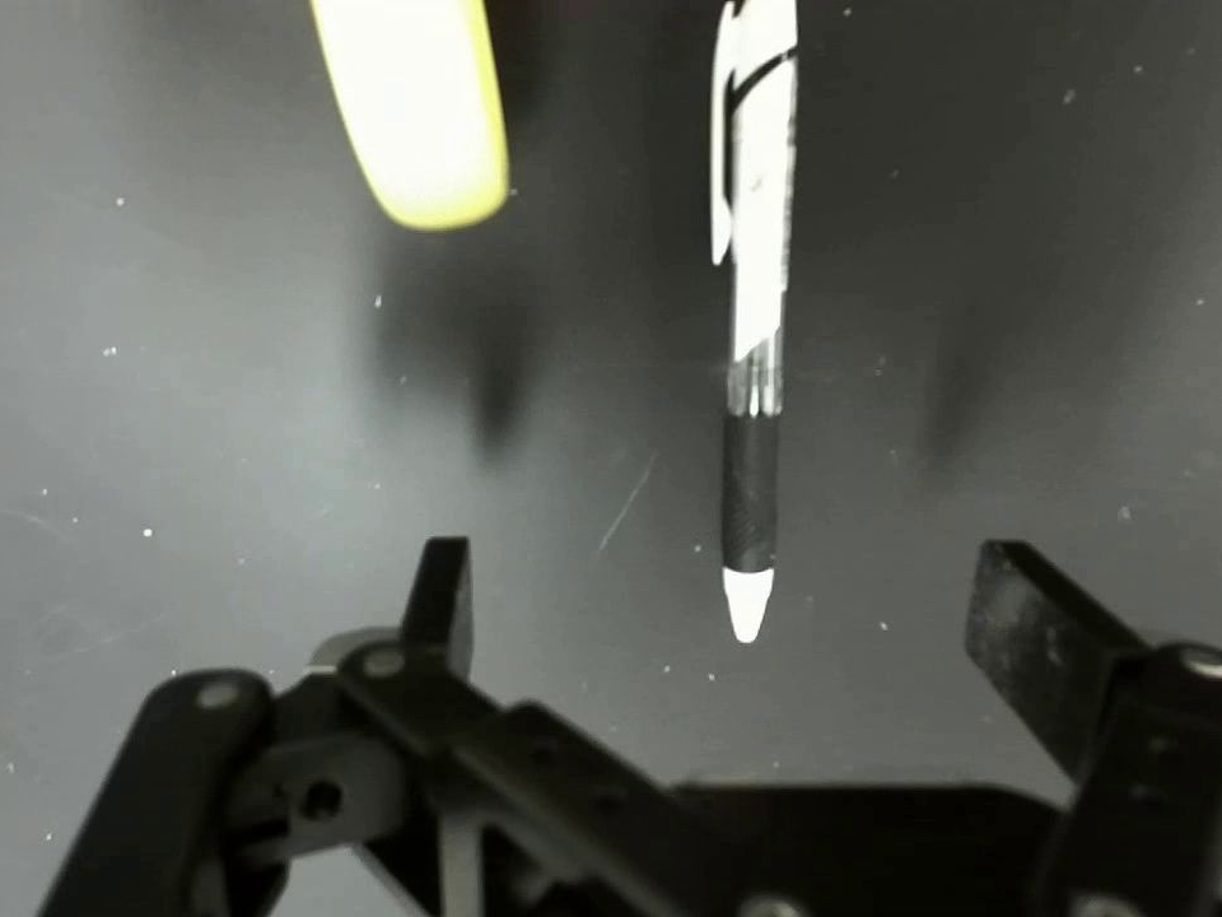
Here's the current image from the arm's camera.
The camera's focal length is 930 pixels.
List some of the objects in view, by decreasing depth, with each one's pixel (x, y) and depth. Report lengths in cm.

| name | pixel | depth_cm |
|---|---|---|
| white and black pen | [752, 127] | 16.7 |
| yellow plastic object | [414, 82] | 10.3 |

